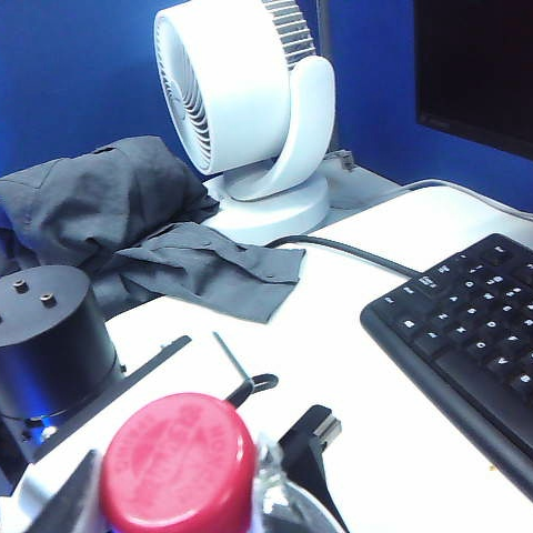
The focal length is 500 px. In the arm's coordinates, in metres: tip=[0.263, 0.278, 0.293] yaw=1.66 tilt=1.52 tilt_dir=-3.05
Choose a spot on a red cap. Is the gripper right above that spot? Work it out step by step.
Red cap: pixel (180, 466)
Going straight down, the gripper lands at: (178, 461)
Offset right in the image ≈ 0.002 m
Offset up in the image ≈ -0.004 m
Image right, in the arm's axes = (cos(yaw), sin(yaw)) = (cos(1.66), sin(1.66)) = (-0.089, 0.996)
Image up, in the arm's axes = (-sin(yaw), cos(yaw)) = (-0.996, -0.089)
Move = offset right × image right + offset up × image up = 0.002 × (-0.089, 0.996) + (-0.004) × (-0.996, -0.089) = (0.004, 0.002) m
New position = tip + move = (0.263, 0.278) + (0.004, 0.002) = (0.267, 0.280) m
Length of the move = √(0.004² + 0.002²) = 0.004 m
Lined up (within 0.02 m)? 0.004 < 0.02, so yes
